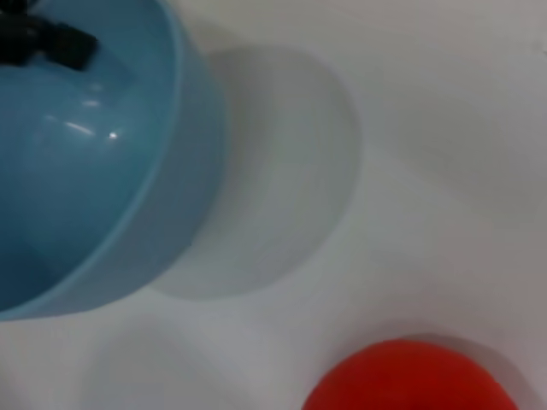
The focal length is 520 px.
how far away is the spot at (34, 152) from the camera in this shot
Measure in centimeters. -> It's 31.9 cm away.
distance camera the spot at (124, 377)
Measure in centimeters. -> It's roughly 30.5 cm from the lens.
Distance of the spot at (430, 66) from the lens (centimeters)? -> 27.9 cm or so.
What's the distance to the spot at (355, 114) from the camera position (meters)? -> Its depth is about 0.286 m.
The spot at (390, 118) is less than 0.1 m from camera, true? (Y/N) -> N
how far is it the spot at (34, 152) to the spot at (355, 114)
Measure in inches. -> 7.7 in
